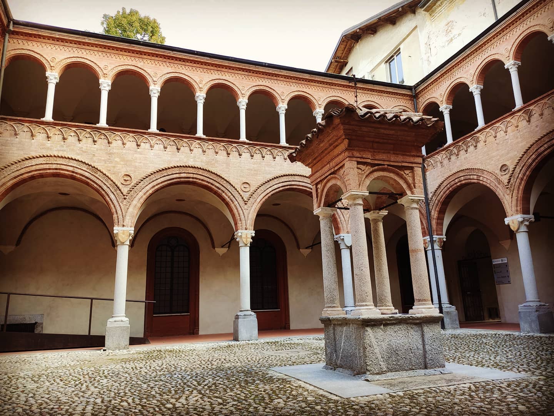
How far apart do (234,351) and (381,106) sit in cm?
1070

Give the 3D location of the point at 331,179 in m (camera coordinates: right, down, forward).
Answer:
(0.89, -0.46, 6.81)

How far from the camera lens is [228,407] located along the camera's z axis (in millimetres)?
4340

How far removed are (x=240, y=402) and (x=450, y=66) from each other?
1397cm

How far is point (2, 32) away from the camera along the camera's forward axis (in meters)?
11.7

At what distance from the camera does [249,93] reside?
1425 centimetres

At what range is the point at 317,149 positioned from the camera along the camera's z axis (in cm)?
690

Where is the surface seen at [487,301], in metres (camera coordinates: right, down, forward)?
(10.12, 4.51, 20.25)

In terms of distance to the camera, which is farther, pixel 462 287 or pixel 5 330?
pixel 462 287

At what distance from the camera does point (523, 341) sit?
31.4 feet

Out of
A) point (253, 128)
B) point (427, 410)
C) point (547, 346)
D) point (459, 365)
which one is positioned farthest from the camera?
point (253, 128)

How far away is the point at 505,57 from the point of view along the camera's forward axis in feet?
42.1

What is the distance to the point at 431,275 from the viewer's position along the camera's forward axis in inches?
571

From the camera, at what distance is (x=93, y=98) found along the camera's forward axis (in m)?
15.1

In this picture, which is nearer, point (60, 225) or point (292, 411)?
point (292, 411)

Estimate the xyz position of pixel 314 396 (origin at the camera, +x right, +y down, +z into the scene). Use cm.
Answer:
(41, 209, 469)

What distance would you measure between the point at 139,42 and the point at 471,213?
13685mm

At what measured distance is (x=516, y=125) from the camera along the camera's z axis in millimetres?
12070

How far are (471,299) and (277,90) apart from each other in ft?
41.6

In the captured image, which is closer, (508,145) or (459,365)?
(459,365)

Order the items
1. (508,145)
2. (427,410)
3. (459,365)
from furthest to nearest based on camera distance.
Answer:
(508,145), (459,365), (427,410)

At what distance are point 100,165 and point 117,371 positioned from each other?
6646 millimetres

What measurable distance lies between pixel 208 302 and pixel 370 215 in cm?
1030
